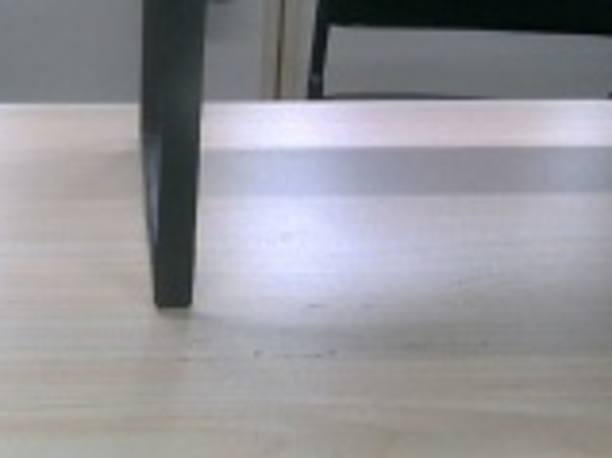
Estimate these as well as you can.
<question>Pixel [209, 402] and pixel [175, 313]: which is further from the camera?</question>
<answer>Pixel [175, 313]</answer>
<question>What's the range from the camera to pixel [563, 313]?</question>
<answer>0.311 m</answer>
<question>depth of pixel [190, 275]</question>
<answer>0.285 m</answer>
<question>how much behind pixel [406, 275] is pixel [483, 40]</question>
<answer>1.178 m</answer>
